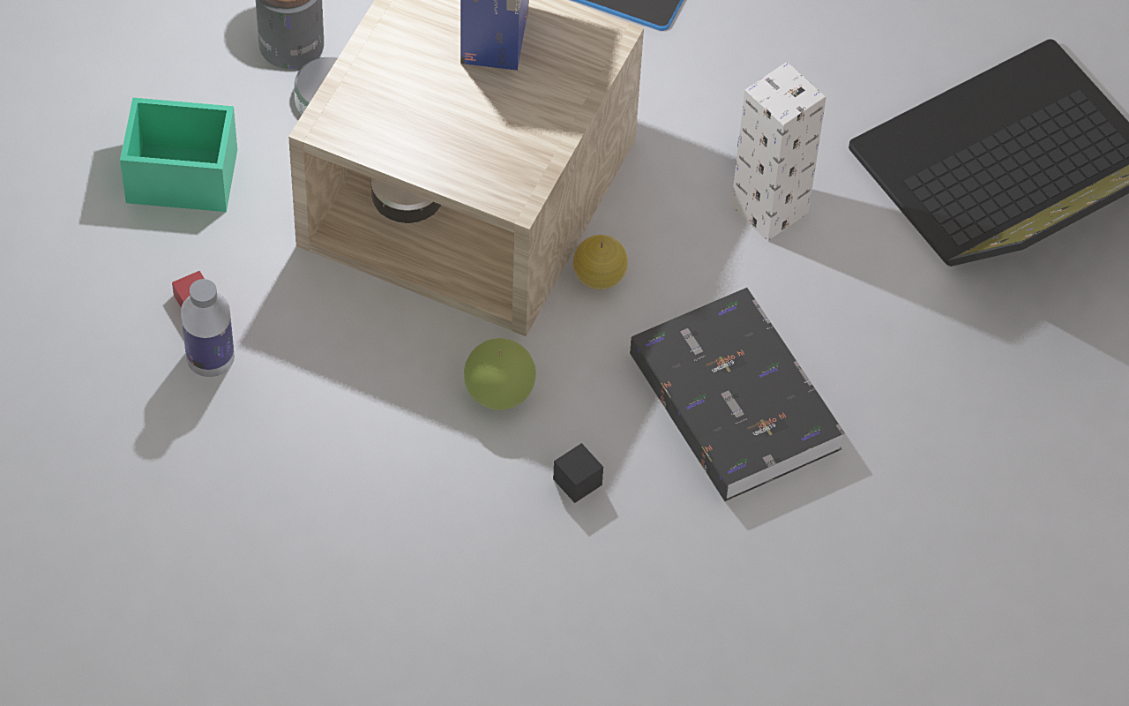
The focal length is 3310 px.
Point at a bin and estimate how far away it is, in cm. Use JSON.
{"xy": [179, 154], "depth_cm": 391.7}
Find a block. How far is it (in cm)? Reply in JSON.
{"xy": [578, 473], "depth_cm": 364.6}
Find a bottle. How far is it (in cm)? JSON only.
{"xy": [207, 330], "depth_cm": 367.2}
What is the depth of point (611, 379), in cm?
376.3
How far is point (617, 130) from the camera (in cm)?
384.4
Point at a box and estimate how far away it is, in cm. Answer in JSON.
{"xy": [777, 150], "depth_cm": 373.4}
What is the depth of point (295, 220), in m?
3.809
